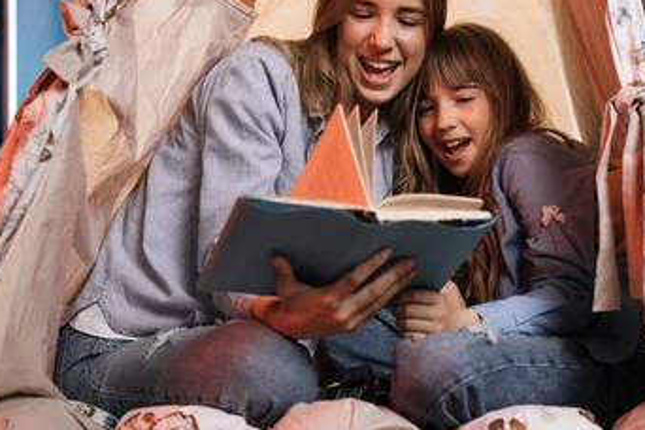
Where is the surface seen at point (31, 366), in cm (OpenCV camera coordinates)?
(-34, 18, 131)

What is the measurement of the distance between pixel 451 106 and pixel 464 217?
517mm

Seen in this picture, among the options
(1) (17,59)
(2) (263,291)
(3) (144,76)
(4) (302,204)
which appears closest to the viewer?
(4) (302,204)

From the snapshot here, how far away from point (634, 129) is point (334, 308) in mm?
413

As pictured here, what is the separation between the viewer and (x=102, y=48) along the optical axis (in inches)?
52.5

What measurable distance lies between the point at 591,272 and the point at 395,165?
1.29 feet

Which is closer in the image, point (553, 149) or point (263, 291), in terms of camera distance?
point (263, 291)

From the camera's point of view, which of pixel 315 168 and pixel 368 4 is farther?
pixel 368 4

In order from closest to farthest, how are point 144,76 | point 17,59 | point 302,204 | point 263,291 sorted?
point 302,204, point 263,291, point 144,76, point 17,59

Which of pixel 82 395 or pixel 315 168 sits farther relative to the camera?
pixel 82 395

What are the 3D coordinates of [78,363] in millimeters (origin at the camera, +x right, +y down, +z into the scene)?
(-318, 193, 1450)

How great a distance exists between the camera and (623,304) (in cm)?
138

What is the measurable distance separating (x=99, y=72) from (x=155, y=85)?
11cm

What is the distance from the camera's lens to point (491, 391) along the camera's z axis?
129 cm

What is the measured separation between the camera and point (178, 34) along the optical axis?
151cm

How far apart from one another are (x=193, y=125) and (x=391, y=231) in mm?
510

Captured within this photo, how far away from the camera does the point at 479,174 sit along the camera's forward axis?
1571mm

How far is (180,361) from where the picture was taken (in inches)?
52.1

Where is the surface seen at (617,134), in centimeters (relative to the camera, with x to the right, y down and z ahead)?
(37, -10, 133)

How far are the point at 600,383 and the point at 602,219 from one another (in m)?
0.22

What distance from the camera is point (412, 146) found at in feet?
5.45

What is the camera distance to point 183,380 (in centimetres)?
132

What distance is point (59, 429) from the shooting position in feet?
4.14
